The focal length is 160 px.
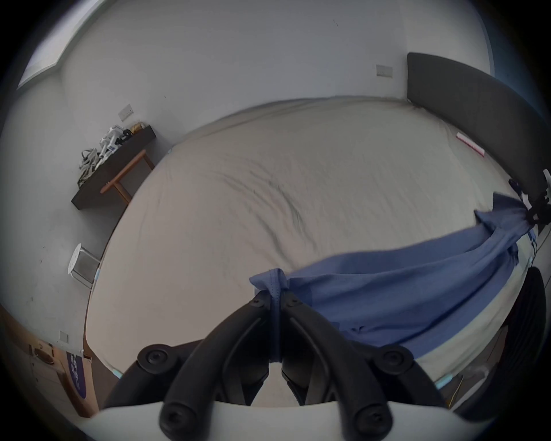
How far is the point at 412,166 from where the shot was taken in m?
0.34

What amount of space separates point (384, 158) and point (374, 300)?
40.0 centimetres

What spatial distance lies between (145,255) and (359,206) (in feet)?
1.73

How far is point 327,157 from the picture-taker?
428 mm

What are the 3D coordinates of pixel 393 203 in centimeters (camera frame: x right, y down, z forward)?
(24.7, -3.8, 28.6)

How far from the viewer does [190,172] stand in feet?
1.83

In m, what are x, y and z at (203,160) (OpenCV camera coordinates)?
(-0.297, -0.248, 0.599)

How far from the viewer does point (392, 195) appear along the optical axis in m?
0.30

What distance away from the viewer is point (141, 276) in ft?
0.97

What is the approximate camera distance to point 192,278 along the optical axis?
0.27m

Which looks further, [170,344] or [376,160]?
[376,160]

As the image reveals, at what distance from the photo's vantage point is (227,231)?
0.33 meters

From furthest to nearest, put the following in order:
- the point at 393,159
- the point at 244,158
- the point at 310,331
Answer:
the point at 244,158 → the point at 393,159 → the point at 310,331

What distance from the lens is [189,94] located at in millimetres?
864

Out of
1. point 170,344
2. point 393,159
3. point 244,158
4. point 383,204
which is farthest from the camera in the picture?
point 244,158

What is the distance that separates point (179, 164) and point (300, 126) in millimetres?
582

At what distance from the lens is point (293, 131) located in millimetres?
589

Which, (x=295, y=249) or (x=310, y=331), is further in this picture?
(x=295, y=249)

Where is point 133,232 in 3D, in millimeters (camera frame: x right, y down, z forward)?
(-485, 37, 417)

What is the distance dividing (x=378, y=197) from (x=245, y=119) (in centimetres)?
87.8

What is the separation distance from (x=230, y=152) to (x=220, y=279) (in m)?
0.49

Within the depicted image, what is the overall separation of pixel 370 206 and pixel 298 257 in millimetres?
182

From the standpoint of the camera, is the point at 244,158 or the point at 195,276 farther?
the point at 244,158
